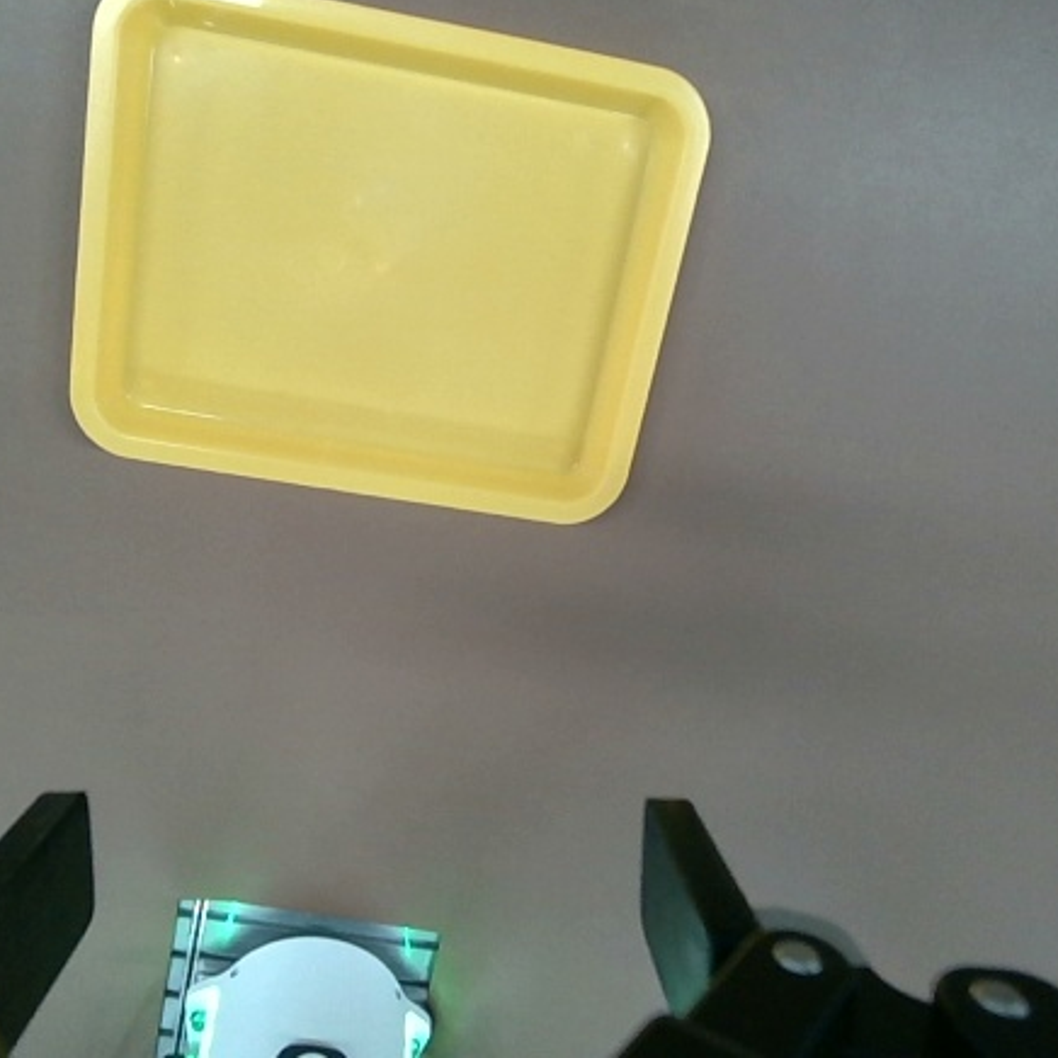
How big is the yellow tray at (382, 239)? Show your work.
Real span ≈ 33.3 cm
Opposite edges: (82, 199), (665, 314)
Span in pixels = √((665 − 82)² + (314 − 199)²) = 594 px
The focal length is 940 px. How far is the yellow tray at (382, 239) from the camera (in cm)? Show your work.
Depth = focal length × real span ÷ span in pixels = 940 × 33.3 ÷ 594 = 52.7 cm
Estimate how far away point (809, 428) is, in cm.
59.4
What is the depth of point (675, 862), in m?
0.128
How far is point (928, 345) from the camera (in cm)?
58.1
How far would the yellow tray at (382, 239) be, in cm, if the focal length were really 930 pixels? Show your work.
Depth = focal length × real span ÷ span in pixels = 930 × 33.3 ÷ 594 = 52.1 cm
